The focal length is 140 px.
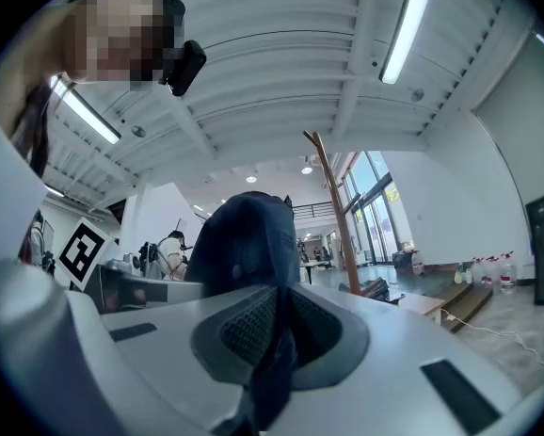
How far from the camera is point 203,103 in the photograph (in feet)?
4.500

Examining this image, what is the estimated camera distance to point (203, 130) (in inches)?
69.35

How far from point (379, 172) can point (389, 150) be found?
2338 millimetres

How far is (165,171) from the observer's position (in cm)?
228.6

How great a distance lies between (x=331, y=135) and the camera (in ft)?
6.317

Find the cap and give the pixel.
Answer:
[249,243]

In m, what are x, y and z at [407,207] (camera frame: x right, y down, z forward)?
(3.193, -0.243, 2.563)

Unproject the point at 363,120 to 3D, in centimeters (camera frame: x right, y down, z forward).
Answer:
(135.1, -147.9, 163.7)

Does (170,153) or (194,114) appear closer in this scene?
(194,114)

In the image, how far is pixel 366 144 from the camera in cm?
186.5

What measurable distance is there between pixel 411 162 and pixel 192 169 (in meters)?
4.392

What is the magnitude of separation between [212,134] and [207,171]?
2.000 feet

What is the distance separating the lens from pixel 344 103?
132.6 cm

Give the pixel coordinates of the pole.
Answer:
(338,214)

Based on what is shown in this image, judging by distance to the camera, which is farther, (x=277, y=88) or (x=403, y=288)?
(x=403, y=288)

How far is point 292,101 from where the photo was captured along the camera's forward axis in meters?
1.446

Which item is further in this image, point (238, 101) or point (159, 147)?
point (159, 147)

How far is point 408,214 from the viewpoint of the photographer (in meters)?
2.532

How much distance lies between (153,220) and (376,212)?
632.2 cm
